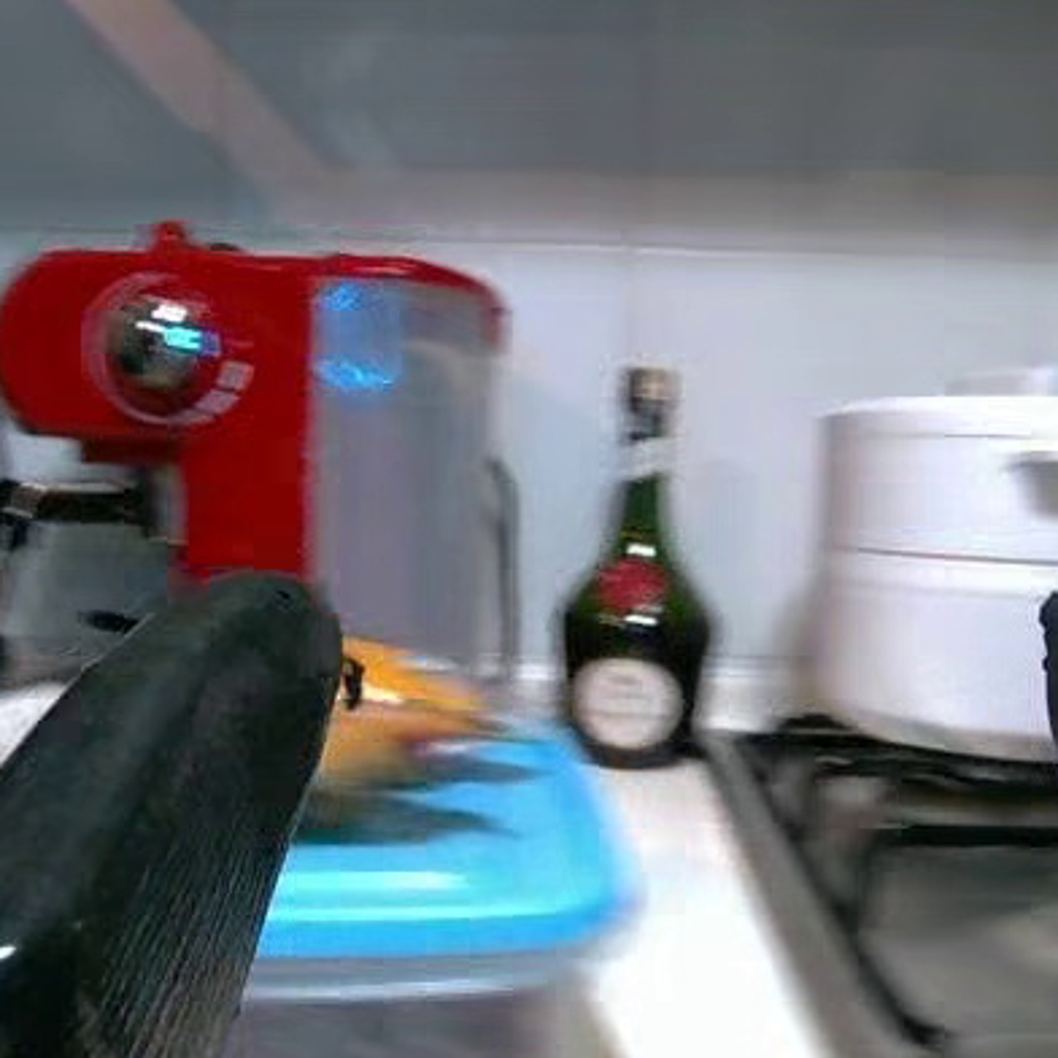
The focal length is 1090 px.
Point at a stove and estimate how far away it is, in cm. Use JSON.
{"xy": [1005, 1026], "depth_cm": 31.4}
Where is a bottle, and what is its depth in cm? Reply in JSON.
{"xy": [638, 632], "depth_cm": 62.8}
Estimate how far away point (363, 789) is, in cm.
26.8
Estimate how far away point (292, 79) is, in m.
0.758
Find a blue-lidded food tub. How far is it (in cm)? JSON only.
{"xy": [416, 1024], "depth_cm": 22.8}
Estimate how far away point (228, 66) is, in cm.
75.4
